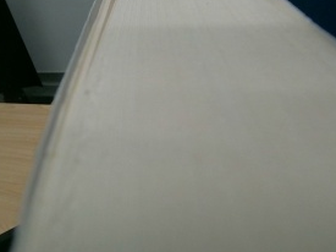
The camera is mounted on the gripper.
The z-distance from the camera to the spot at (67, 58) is 1.62 metres.
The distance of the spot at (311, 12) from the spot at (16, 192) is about 0.38 metres.
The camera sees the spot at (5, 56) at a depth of 1.33 metres.
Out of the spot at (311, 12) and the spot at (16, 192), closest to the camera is the spot at (311, 12).
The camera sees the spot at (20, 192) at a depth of 0.34 metres.
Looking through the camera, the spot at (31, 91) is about 1.55 metres away.
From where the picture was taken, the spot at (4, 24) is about 1.28 metres away.
